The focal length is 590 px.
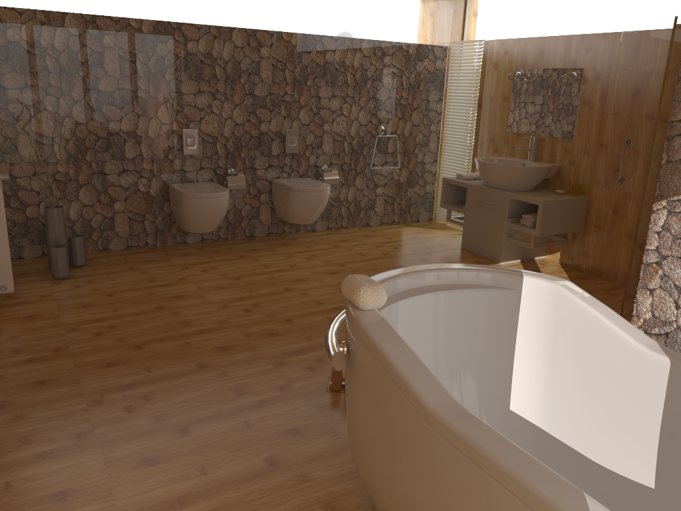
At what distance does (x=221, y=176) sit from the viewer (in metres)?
4.85

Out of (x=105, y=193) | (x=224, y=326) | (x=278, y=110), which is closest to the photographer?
(x=224, y=326)

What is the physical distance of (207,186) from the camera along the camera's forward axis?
15.1ft

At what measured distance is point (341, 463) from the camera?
213 cm

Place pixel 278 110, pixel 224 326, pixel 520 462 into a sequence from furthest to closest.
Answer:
pixel 278 110
pixel 224 326
pixel 520 462

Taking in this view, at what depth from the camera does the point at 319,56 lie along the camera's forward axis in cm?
501

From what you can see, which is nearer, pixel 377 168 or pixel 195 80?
pixel 195 80

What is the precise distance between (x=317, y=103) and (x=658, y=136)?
119 inches

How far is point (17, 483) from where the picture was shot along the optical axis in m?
1.95

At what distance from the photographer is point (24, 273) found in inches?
157

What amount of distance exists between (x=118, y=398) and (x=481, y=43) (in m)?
4.40

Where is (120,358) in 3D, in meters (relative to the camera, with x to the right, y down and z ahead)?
(-1.06, 0.50, 2.84)

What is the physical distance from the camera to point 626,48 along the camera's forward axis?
3312mm

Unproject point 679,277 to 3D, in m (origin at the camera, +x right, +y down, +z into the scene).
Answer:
(1.54, 0.10, 2.68)

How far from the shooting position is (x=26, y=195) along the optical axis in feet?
13.7

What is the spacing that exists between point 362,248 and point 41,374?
283cm

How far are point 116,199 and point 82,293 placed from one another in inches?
41.6

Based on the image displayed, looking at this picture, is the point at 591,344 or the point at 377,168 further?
the point at 377,168

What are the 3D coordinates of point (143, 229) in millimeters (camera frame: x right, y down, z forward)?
(-1548, -207, 4646)

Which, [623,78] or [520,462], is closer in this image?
[520,462]

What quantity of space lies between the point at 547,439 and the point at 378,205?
12.7 feet

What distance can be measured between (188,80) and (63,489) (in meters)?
3.35

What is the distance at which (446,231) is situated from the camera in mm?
5677
